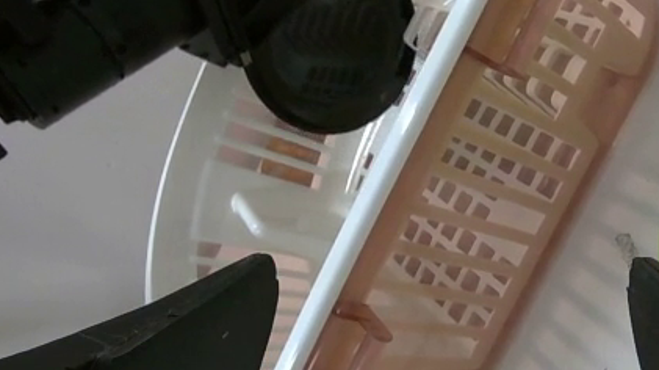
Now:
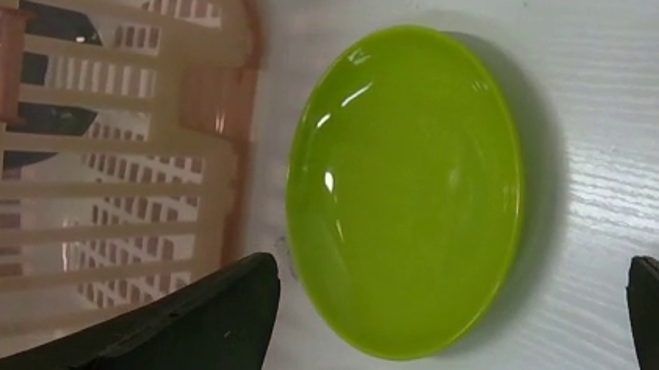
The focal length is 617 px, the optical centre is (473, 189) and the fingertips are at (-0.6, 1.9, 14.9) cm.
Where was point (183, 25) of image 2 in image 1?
[620, 27]
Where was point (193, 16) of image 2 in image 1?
[626, 21]
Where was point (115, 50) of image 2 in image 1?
[567, 32]
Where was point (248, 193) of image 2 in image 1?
[589, 192]
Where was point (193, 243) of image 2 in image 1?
[541, 222]
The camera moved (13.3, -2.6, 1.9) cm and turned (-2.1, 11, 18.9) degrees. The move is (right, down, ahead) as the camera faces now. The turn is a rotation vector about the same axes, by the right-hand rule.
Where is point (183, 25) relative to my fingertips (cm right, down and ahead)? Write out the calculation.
In image 1: (620, 27)
Lens distortion: small
With the camera's turn undone = (620, 27) rotated by (2.1, -11, -18.9) degrees = (439, -13)
Shift in x = 439 - 183 = 256 px
Pixels from centre = 439 - 473 = -34 px
Depth = (focal length * move right - pixels from centre * move ahead) / shift = (617 * 13.3 - (-34) * 1.9) / 256 = (8206.1 - (-64.6)) / 256 = 8270.7 / 256 = 32.3 cm
Right of the camera: about -15.4 cm
Down from the camera: about -8.7 cm
Offset = (right, down, depth) - fingertips = (-15.4, -8.7, 32.3) - (-0.6, 1.9, 14.9) = (-14.8, -10.6, 17.4) cm
Between the fingers? no
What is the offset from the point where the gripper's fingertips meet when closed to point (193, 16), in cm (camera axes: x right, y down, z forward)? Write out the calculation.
In image 1: (626, 21)
Lens distortion: small
With the camera's turn undone = (626, 21) rotated by (2.1, -11, -18.9) degrees = (442, -21)
Shift in x = 442 - 193 = 249 px
Pixels from centre = 442 - 473 = -31 px
Depth = (focal length * move right - pixels from centre * move ahead) / shift = (617 * 13.3 - (-31) * 1.9) / 249 = (8206.1 - (-58.9)) / 249 = 8265 / 249 = 33.2 cm
Right of the camera: about -15.3 cm
Down from the camera: about -9.4 cm
Offset = (right, down, depth) - fingertips = (-15.3, -9.4, 33.2) - (-0.6, 1.9, 14.9) = (-14.7, -11.3, 18.3) cm
Between the fingers? no
